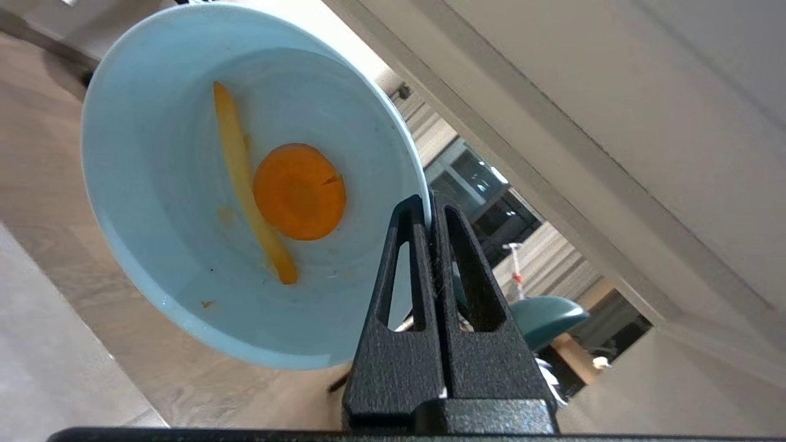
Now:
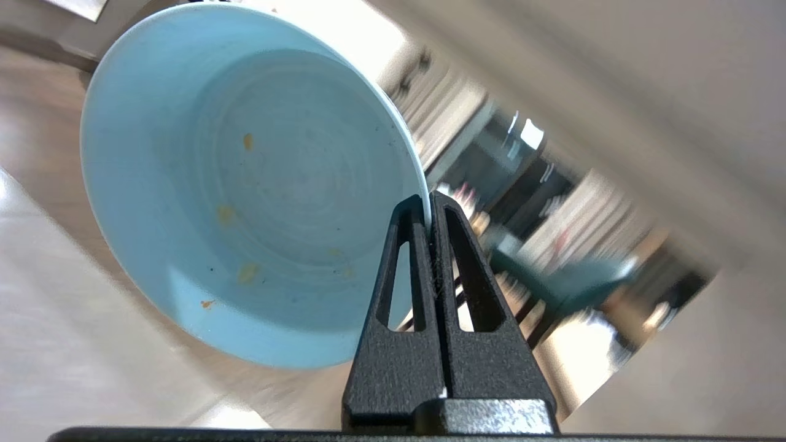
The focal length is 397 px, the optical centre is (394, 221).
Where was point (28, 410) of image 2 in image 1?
out of view
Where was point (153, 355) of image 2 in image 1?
[82, 357]
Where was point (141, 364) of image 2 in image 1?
[66, 367]
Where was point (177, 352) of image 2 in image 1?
[110, 355]
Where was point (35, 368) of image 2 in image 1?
out of view
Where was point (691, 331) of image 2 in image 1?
[627, 379]
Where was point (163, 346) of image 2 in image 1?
[95, 348]
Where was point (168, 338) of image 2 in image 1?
[102, 340]
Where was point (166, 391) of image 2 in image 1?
[90, 398]
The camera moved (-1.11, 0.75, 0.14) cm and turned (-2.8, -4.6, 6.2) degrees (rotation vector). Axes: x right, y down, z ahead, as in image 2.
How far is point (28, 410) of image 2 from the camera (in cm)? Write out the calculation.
Same point in image 1: out of view, so can't triangulate
Depth ≈ 62.7 cm
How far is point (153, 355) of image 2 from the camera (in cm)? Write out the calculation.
Same point in image 1: (82, 357)
Lens distortion: small
Without the rotation = (82, 357) rotated by (2.8, 4.6, -6.2) degrees = (149, 358)
Parallax in x = 149 − 153 = -4 px, too small to triangulate
Depth ≈ 87.3 cm
